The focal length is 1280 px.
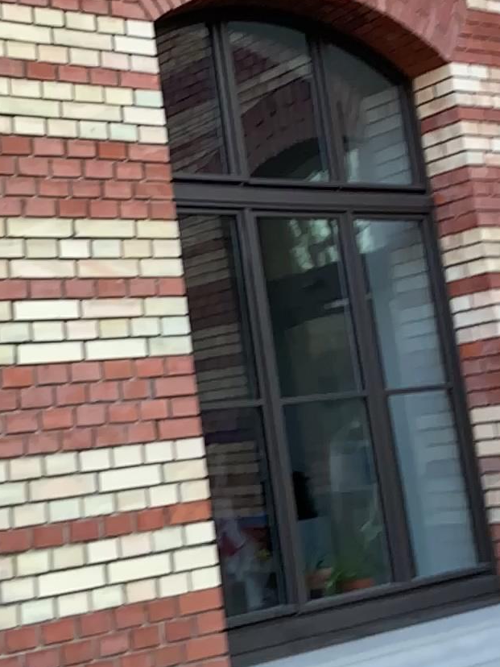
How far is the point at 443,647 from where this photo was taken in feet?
16.1

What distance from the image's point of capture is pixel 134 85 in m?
4.59

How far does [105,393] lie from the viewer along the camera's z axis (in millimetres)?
4325

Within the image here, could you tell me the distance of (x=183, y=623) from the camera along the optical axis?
4.38 meters

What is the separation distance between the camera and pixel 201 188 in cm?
476

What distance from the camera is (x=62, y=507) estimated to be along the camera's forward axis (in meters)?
4.15

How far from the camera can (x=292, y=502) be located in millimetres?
5068

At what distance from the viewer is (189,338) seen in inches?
183

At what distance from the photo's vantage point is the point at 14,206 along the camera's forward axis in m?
4.20
